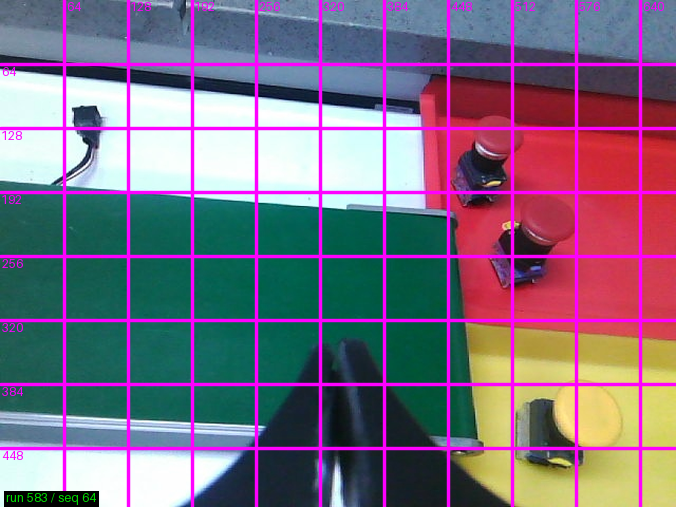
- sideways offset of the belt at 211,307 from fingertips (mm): left by 78
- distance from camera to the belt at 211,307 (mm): 313
